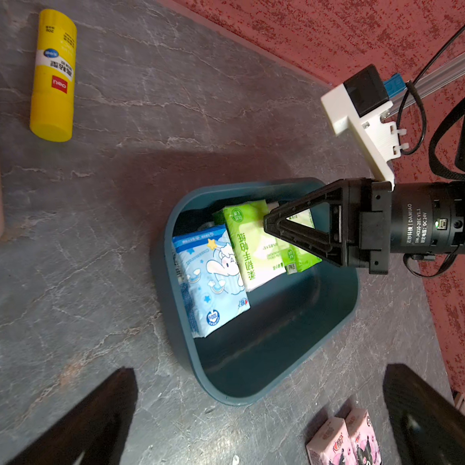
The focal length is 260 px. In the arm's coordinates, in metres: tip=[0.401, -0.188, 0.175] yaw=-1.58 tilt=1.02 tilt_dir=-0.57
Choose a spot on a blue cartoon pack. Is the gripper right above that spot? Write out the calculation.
Blue cartoon pack: pixel (210, 281)
Spot straight below the gripper: (130, 351)
Error right in the picture ≈ 0.033 m
Error up in the picture ≈ 0.048 m
Picture right, in the arm's axes = (cos(yaw), sin(yaw)) = (cos(-1.58), sin(-1.58)) = (-0.009, -1.000)
Picture up, in the arm's axes = (-sin(yaw), cos(yaw)) = (1.000, -0.009)
Move = error right × picture right + error up × picture up = 0.033 × (-0.009, -1.000) + 0.048 × (1.000, -0.009) = (0.048, -0.033) m
Goal = tip + move = (0.401, -0.188) + (0.048, -0.033) = (0.449, -0.221) m
Length of the move = √(0.048² + (-0.033)²) = 0.058 m
Lined up (within 0.02 m)? 0.058 ≥ 0.02, so no
